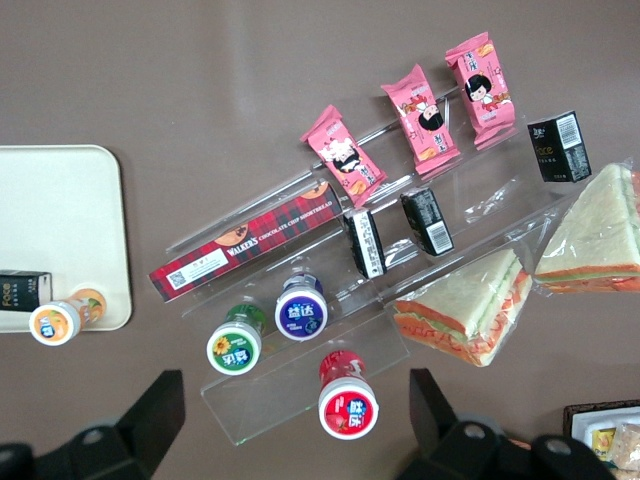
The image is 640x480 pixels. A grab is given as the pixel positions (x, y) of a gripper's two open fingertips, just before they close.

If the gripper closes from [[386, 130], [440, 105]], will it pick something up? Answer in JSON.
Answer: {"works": true}

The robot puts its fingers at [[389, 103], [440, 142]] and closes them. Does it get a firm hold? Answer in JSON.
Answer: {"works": false, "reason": "too_narrow"}

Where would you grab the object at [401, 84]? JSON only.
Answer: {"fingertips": [[387, 139], [443, 107]]}

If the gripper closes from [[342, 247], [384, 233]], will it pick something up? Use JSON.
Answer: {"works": true}

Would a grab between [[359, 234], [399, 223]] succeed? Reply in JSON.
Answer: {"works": false, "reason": "finger_hits_object"}

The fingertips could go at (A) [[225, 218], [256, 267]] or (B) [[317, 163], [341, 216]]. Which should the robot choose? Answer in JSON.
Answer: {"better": "A", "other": "off_balance"}

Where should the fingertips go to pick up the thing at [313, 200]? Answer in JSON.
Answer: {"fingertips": [[236, 215], [261, 261]]}

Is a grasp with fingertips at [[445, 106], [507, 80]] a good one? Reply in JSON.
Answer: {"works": true}

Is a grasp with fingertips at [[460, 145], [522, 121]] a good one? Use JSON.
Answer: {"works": false, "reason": "off_balance"}

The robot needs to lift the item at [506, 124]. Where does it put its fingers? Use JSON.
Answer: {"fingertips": [[445, 106], [506, 78]]}

